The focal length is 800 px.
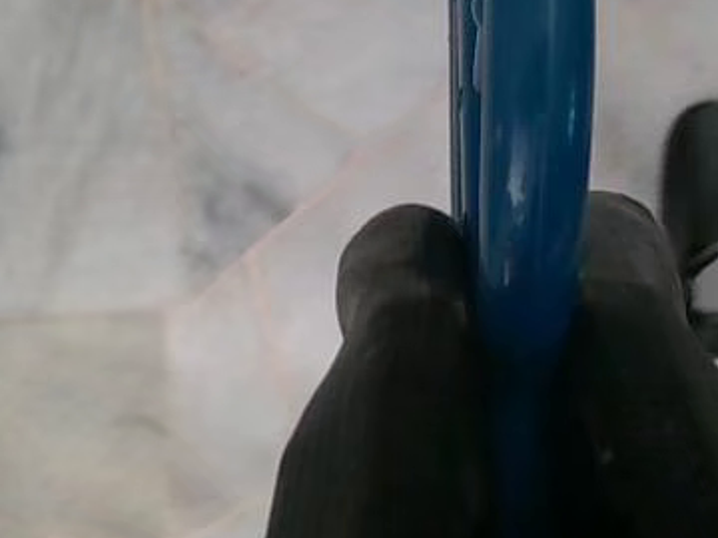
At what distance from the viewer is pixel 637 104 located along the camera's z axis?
0.570 m

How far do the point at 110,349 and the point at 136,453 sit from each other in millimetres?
92

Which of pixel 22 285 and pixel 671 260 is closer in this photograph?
pixel 671 260

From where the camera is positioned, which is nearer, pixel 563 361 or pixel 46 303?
pixel 563 361

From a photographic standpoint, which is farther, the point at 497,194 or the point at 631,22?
the point at 631,22

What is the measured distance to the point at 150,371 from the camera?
70.0 centimetres

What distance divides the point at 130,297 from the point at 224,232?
102mm

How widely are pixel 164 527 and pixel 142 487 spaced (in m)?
0.040

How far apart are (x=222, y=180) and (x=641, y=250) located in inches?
23.45

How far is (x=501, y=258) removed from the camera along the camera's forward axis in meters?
0.067

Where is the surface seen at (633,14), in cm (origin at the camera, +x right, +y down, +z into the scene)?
(20.0, -18.5, 55.9)

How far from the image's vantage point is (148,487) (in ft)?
2.355

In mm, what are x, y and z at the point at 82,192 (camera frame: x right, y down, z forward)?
(-229, -65, 686)

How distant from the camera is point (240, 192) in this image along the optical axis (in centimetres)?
65.4

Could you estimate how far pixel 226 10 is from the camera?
63.1 centimetres

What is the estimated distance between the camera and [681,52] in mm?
556

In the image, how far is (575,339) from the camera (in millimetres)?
70
